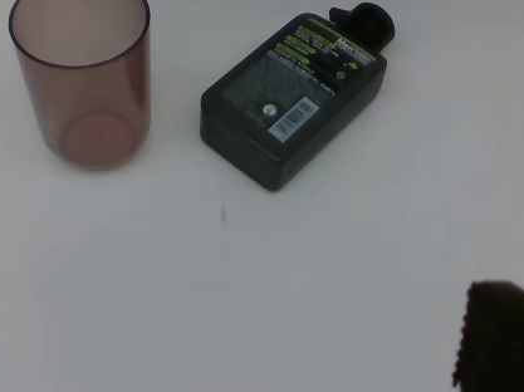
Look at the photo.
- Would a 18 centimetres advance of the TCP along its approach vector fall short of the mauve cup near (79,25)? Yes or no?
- Yes.
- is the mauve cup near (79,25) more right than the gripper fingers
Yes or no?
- No.
